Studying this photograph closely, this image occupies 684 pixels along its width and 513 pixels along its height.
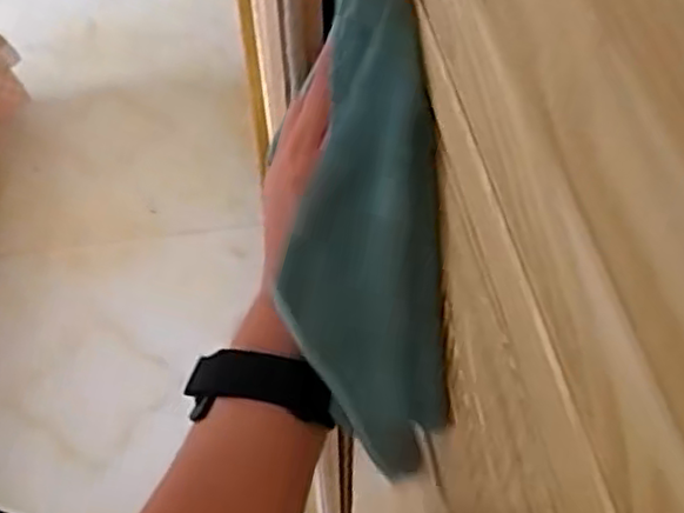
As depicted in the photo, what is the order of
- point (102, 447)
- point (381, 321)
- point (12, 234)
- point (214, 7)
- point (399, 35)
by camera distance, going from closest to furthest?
point (399, 35) → point (381, 321) → point (102, 447) → point (12, 234) → point (214, 7)

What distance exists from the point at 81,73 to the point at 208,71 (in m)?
0.32

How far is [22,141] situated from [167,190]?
358 millimetres

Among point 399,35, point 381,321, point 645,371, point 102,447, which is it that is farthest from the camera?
point 102,447

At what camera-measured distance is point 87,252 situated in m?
1.77

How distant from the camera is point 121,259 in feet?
5.84

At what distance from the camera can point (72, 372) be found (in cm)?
161.4

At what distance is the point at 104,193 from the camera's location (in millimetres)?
1850

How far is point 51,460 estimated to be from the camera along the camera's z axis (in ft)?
5.00

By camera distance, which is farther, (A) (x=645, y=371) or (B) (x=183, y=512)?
(B) (x=183, y=512)

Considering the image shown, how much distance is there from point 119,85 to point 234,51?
31.9 centimetres

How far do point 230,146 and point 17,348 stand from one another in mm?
714

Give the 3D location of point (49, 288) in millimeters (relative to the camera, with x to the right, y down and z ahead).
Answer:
(-646, 72, 1697)

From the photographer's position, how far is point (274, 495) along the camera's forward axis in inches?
13.61

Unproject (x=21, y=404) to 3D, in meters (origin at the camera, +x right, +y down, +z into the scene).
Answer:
(-0.646, 0.299, 1.551)

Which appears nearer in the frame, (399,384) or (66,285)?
(399,384)

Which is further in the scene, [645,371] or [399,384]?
[399,384]

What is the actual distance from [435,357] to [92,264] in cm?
155.1

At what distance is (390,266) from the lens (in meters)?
0.32

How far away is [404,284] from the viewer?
32.4cm

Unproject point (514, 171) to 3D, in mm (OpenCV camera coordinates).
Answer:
(49, -24, 210)

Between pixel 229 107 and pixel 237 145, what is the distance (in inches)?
4.70

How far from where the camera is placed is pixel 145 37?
6.762 feet
